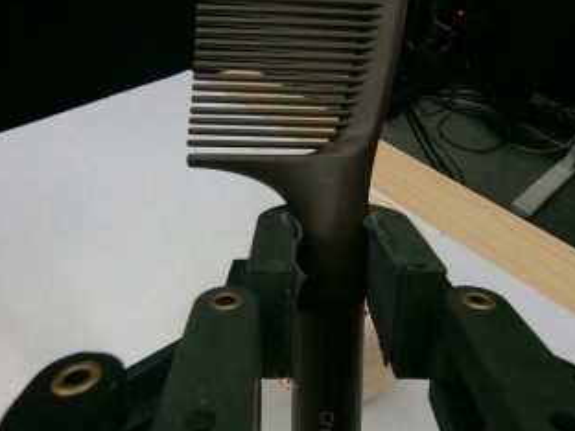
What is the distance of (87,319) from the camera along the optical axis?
0.938ft

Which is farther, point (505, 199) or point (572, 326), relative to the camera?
point (505, 199)

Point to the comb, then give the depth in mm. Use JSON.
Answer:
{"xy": [340, 216], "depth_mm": 94}

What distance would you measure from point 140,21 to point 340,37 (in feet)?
2.56

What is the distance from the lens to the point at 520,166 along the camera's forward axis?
1.48 meters

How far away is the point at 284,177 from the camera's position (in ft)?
0.31

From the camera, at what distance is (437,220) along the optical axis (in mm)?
390

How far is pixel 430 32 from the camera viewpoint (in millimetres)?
1647

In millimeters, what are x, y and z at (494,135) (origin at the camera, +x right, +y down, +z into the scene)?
(848, -328, 1613)

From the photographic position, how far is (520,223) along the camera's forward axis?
0.39 metres

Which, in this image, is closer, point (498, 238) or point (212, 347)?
point (212, 347)

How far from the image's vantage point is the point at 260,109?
0.10 m

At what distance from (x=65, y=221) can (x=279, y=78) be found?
1.054 feet

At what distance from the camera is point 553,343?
0.906 ft

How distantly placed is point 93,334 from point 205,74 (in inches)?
9.64

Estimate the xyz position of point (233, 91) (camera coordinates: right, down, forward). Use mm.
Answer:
(-13, -30, 96)

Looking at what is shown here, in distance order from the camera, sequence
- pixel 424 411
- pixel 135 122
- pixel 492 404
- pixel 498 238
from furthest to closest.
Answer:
pixel 135 122 → pixel 498 238 → pixel 424 411 → pixel 492 404

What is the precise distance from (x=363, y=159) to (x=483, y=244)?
32.4 centimetres
